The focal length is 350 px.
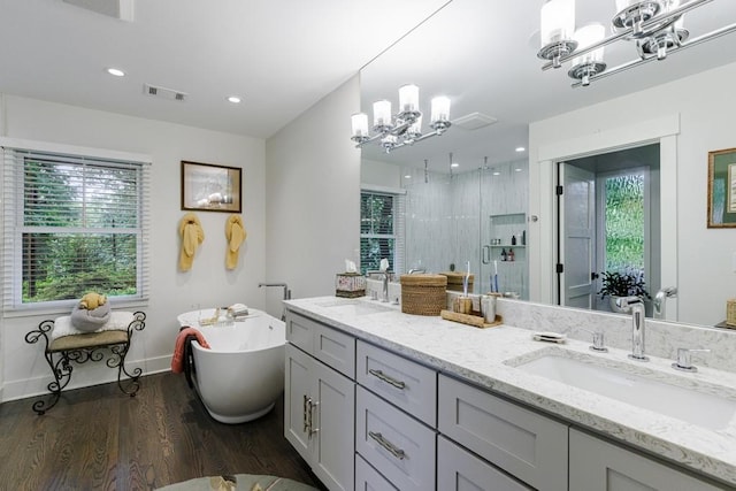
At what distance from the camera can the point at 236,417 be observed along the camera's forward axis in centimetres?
255

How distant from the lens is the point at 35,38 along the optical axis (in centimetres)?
214

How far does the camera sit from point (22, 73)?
2.57m

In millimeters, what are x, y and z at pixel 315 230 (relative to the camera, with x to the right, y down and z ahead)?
(-470, -134, 3137)

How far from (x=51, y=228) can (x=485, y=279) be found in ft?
12.3

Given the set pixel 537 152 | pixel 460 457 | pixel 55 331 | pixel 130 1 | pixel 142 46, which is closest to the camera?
pixel 460 457

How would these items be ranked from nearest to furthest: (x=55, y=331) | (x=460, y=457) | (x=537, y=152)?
(x=460, y=457) < (x=537, y=152) < (x=55, y=331)

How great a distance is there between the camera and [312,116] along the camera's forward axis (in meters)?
3.21

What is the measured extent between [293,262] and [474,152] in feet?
7.42

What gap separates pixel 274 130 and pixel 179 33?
1772mm

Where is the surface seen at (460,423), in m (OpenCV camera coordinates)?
(0.28, 0.54, 1.06)

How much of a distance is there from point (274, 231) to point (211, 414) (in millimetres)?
1968

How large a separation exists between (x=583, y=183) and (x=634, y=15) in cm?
56

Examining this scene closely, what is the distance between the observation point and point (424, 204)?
2.12m

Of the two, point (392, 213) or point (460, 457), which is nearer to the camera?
point (460, 457)

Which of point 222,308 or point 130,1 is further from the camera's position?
point 222,308

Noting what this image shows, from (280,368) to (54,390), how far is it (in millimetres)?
2224

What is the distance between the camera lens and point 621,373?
1060mm

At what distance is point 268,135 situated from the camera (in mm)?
4051

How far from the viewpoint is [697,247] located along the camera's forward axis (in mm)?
1086

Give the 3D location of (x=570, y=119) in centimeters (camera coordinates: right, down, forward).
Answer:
(79, -49, 136)

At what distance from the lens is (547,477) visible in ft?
2.72

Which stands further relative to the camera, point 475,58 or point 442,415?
point 475,58
